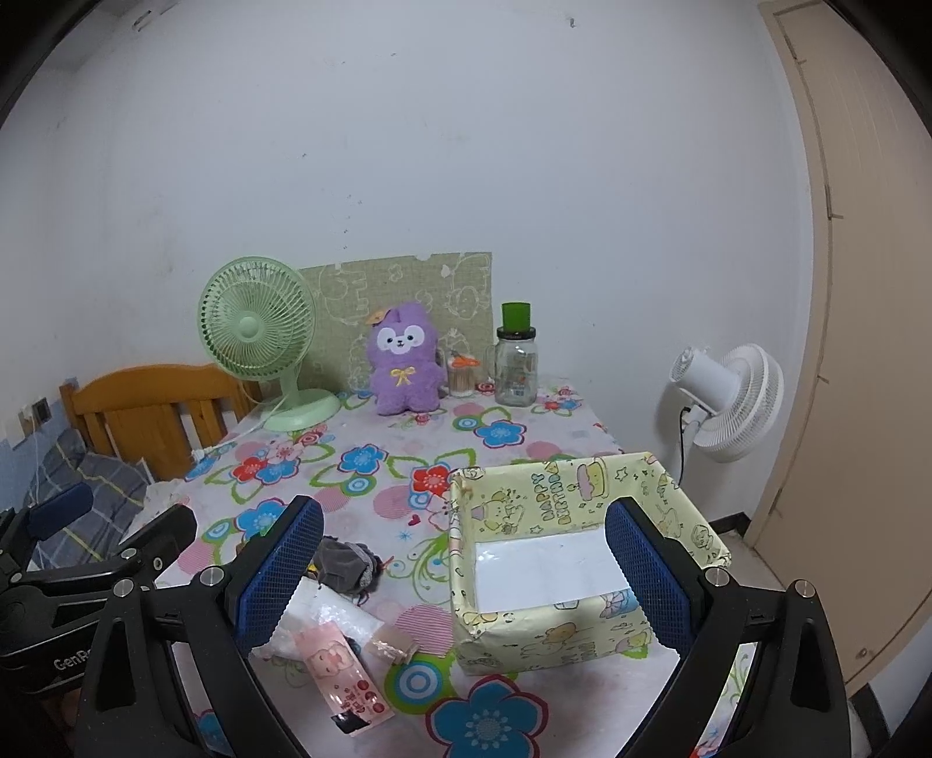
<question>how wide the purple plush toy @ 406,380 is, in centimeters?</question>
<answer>12.6 cm.</answer>
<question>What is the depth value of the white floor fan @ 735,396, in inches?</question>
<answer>24.3 in.</answer>
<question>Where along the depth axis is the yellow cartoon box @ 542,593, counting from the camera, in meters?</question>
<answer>0.281 m.</answer>
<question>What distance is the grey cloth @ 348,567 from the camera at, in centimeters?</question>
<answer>27.3 cm.</answer>
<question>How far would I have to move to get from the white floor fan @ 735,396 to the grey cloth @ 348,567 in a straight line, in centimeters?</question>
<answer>78.7 cm.</answer>
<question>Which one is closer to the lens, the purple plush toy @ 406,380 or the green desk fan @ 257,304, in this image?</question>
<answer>The green desk fan.</answer>
